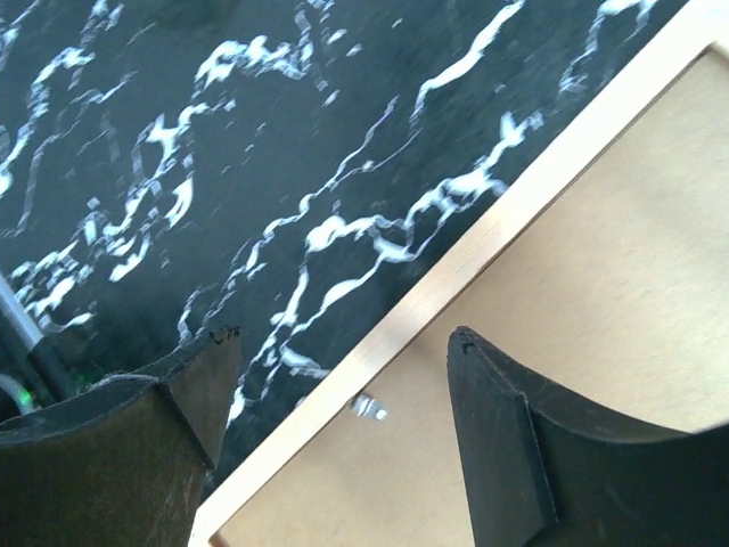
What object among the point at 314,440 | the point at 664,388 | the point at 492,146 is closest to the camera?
the point at 664,388

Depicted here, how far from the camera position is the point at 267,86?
0.802ft

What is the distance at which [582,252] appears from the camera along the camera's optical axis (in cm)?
18.8

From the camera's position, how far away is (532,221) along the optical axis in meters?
0.19

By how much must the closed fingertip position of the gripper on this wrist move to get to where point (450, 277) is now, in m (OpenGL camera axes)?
(0.042, 0.018, -0.048)

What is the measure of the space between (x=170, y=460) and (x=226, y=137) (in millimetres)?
195

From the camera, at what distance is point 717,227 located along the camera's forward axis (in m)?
0.17

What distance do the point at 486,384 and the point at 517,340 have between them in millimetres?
103

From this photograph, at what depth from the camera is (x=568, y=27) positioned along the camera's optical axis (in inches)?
7.66

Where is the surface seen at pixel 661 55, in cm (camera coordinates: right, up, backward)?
(10.5, 7.7, -17.4)

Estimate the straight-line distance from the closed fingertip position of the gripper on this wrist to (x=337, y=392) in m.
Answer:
0.08

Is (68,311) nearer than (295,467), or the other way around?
(295,467)

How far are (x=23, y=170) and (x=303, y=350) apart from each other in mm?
223

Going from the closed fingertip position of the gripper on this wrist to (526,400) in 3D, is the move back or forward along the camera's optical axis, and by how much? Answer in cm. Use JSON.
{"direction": "back", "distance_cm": 6.3}

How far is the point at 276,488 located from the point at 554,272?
0.545ft

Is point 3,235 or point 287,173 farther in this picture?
point 3,235

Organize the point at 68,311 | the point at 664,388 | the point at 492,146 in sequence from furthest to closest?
the point at 68,311, the point at 492,146, the point at 664,388

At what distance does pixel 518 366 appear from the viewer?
108 millimetres

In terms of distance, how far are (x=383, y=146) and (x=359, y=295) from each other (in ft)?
0.23

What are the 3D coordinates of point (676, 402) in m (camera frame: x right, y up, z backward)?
(0.115, -0.048, -0.180)

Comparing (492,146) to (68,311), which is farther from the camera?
(68,311)

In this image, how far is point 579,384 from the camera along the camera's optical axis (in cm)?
19.1

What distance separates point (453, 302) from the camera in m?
0.21

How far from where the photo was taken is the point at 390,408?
8.62 inches

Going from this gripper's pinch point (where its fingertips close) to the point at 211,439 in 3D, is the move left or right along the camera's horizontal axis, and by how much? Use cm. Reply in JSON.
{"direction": "left", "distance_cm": 3.0}

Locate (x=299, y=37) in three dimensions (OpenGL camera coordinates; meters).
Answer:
(-0.031, 0.113, -0.237)

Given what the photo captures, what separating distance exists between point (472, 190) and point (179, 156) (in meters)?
0.16
